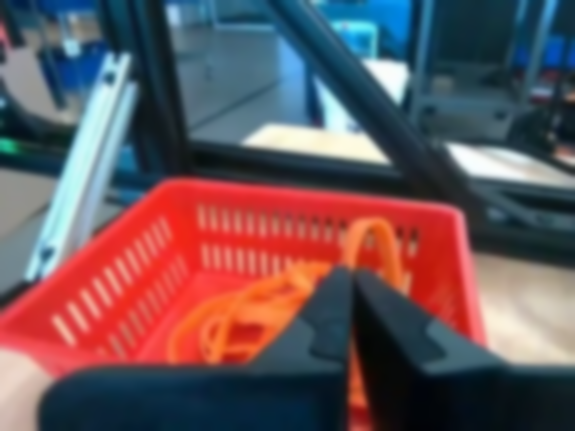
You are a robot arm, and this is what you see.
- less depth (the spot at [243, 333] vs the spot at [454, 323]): The spot at [454, 323]
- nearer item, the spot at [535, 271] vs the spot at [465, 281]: The spot at [465, 281]
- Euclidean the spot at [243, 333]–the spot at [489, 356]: 14.1 centimeters
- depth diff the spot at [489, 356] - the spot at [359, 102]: -16.3 centimeters
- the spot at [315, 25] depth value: 20.9 centimeters
